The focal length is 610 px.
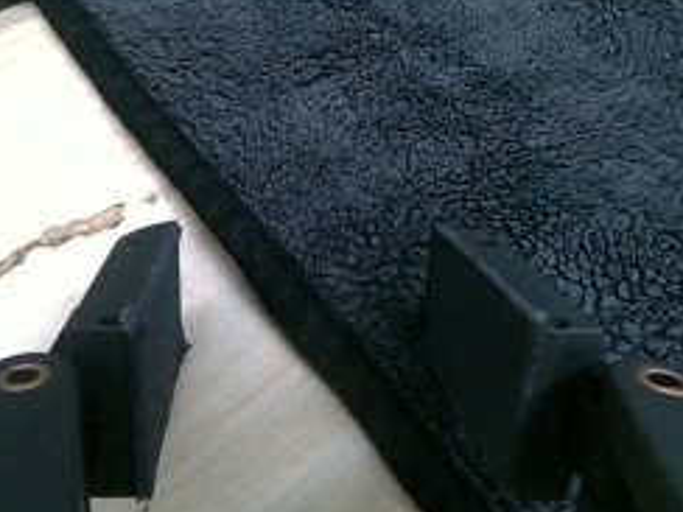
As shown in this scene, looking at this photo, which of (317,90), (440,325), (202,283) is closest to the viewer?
(440,325)

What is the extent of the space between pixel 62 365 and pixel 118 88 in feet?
0.291

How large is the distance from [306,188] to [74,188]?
4.9cm

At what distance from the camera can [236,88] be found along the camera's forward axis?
0.450 feet

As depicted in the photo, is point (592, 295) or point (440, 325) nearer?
point (440, 325)

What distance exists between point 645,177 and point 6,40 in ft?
0.491

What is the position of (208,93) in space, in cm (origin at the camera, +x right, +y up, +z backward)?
(-3.1, 3.7, -13.6)

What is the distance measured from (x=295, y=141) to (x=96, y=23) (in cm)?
6.1

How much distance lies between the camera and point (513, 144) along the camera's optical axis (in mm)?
138

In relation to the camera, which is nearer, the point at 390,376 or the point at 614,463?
the point at 614,463

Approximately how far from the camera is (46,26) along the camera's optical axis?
0.141 meters

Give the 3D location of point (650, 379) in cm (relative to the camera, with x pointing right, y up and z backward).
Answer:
(3.3, -1.3, -7.2)

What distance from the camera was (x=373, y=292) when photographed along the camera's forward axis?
11.7 centimetres

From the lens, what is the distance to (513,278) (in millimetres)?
82

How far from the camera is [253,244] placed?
0.119 meters

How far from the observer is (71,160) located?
123 millimetres

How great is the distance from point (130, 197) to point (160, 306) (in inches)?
1.90

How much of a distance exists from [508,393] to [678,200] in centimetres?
8.1

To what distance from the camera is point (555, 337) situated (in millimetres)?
73

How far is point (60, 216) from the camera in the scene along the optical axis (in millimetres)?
117

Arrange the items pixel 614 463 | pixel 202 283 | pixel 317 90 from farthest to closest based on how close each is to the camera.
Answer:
pixel 317 90 → pixel 202 283 → pixel 614 463

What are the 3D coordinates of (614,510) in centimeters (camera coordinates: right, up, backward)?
(2.8, -2.7, -7.0)

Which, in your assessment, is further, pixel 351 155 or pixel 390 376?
pixel 351 155
